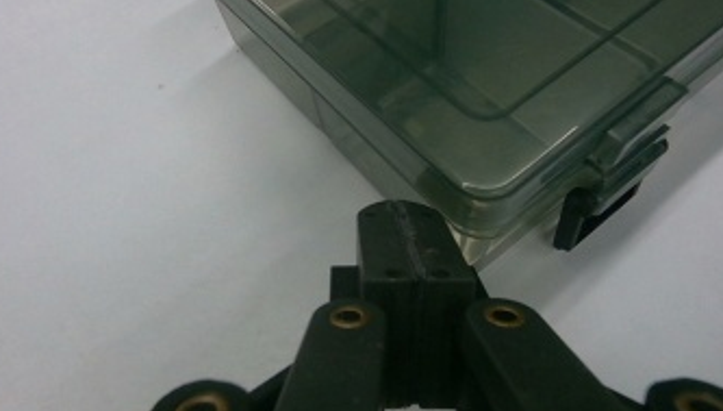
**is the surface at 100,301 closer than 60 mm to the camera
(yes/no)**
no

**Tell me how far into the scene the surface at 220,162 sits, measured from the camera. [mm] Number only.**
155

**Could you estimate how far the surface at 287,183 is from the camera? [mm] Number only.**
147

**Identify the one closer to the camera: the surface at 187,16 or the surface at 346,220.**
surface at 346,220

